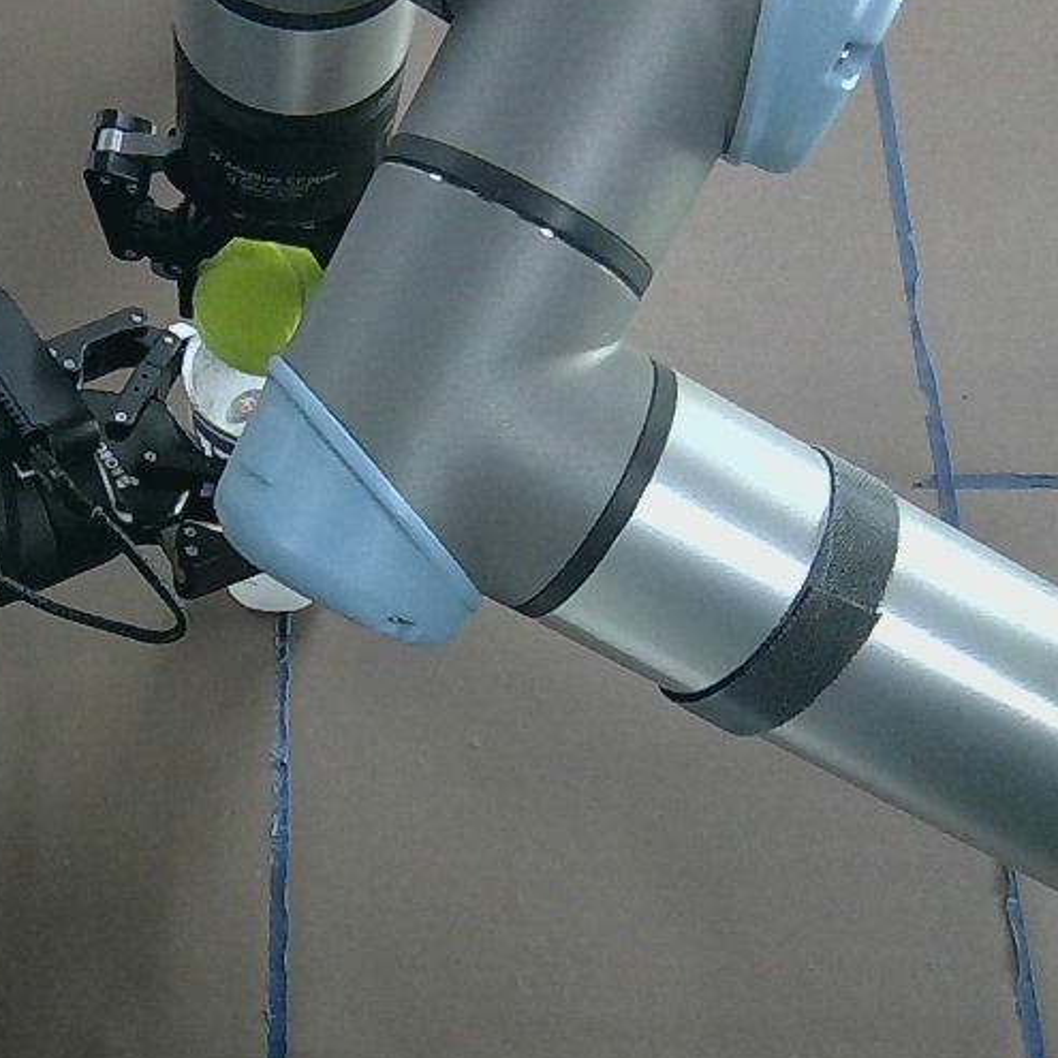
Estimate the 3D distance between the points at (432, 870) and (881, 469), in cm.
37.0
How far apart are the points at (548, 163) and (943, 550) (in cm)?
14.6
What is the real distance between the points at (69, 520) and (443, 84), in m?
0.312
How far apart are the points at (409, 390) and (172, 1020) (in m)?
0.509
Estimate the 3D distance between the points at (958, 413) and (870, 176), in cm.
18.0
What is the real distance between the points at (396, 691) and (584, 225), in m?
0.518
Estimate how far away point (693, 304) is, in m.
0.943
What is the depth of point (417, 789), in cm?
82.9
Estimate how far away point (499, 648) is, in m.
0.859
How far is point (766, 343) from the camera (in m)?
0.936
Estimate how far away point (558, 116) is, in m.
0.344
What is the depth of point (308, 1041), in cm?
78.2
